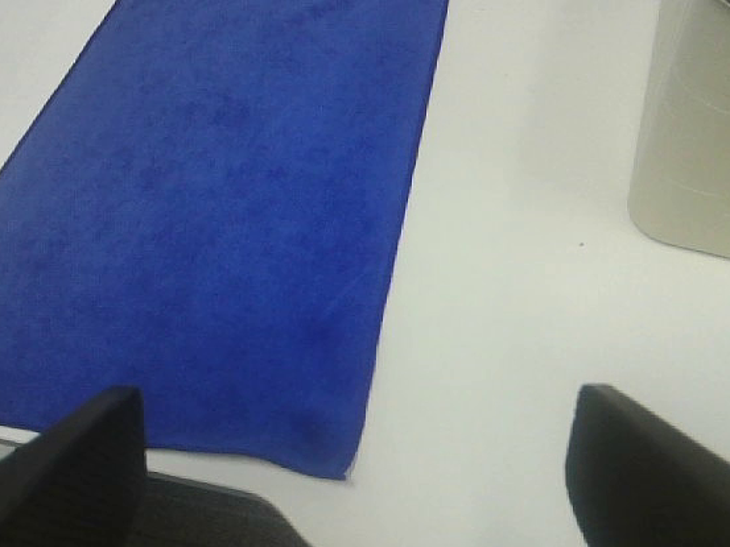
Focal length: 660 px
> Can you tell me whether pixel <145, 218> or pixel <260, 432> is closer to the camera?
pixel <260, 432>
> Next: pixel <469, 46> or pixel <533, 177>, which is closer to the camera?
pixel <533, 177>
> Estimate how far from the lens pixel <232, 488> is.
0.400 m
